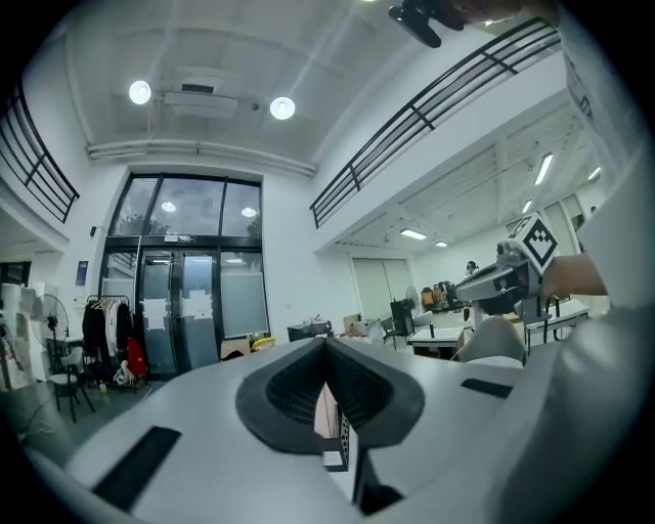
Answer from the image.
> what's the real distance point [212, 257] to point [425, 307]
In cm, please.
roughly 759 centimeters
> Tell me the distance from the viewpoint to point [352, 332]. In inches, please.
Its depth is about 141 inches.
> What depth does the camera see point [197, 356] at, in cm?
I'd estimate 207 centimeters.
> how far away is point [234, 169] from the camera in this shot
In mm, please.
It's roughly 3172 millimeters from the lens.
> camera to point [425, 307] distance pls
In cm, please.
It's about 579 centimeters away.
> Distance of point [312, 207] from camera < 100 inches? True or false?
False
